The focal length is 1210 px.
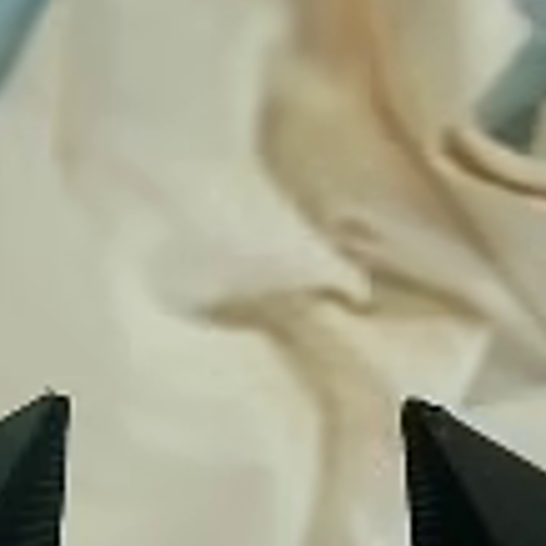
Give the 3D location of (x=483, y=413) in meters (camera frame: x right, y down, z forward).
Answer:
(0.061, 0.041, 0.350)

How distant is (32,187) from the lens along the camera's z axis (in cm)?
25.4

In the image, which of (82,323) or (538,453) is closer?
(82,323)

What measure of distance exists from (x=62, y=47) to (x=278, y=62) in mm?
55

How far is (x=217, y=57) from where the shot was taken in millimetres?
271

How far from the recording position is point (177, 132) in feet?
0.88

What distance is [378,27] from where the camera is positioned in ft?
0.96

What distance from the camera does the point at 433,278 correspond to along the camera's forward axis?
1.039 ft

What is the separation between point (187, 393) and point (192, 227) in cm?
4.0

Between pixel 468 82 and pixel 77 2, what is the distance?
0.10 meters

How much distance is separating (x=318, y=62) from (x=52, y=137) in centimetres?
7.1

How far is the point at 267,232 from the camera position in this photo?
0.922 ft

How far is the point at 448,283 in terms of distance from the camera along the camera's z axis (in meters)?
0.32

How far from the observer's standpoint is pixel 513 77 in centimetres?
33.3

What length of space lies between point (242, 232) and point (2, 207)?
56 millimetres

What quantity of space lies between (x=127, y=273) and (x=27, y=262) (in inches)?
0.93

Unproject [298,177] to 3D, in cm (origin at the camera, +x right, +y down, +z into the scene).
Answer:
(0.6, -2.3, 29.3)

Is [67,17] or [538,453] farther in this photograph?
[538,453]

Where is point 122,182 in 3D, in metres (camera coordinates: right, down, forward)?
(-0.033, -0.020, 0.264)

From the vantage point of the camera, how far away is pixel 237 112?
10.84 inches
